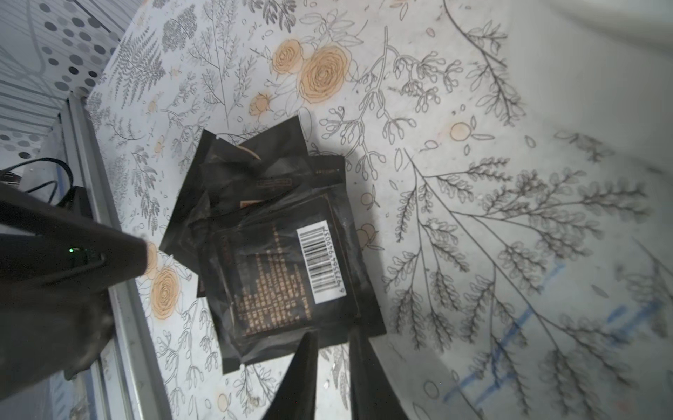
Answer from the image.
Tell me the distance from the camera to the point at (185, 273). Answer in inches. The depth of the point at (185, 273) is 7.3 inches.
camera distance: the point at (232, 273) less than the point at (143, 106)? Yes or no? yes
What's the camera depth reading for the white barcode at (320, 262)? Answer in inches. The depth of the white barcode at (320, 262) is 4.6 inches.
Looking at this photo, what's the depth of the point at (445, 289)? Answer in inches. In this image, the depth of the point at (445, 289) is roughly 4.2 inches.
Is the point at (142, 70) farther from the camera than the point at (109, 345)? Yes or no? yes
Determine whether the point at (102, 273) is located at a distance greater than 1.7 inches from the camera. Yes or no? yes
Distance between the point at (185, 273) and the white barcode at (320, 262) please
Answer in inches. The real-world distance between the point at (185, 273) and the white barcode at (320, 262) is approximately 5.2 inches.
